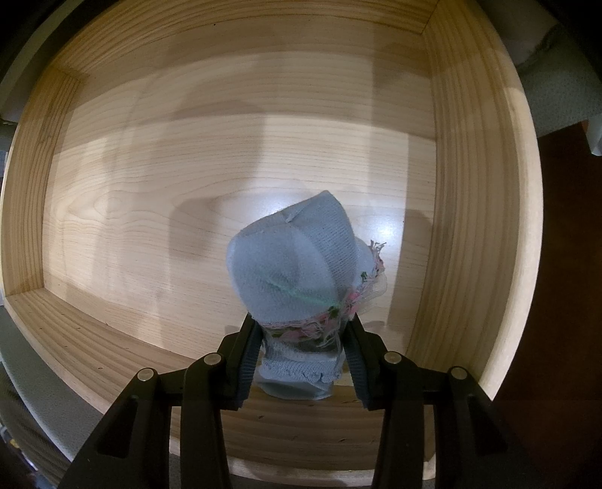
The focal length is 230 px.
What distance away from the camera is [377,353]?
75 millimetres

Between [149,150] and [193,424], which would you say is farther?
[149,150]

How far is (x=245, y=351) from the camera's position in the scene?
0.255ft

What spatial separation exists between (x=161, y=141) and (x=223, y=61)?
6.5 centimetres

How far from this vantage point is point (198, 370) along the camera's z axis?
2.55 inches

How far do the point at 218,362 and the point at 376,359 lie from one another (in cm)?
5.4

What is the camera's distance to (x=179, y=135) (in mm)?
113

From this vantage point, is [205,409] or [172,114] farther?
[172,114]

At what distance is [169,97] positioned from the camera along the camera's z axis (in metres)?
0.110

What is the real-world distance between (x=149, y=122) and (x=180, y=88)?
0.031 meters

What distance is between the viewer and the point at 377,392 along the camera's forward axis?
0.061m

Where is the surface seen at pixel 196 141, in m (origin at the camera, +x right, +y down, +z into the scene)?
(-0.059, -0.065, 0.112)

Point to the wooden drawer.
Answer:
[470, 188]

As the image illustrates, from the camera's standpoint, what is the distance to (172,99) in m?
0.110

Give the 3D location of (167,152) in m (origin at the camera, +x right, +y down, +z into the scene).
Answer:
(-0.080, -0.062, 0.114)

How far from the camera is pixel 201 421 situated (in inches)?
1.76

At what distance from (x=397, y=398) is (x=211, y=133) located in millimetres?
146
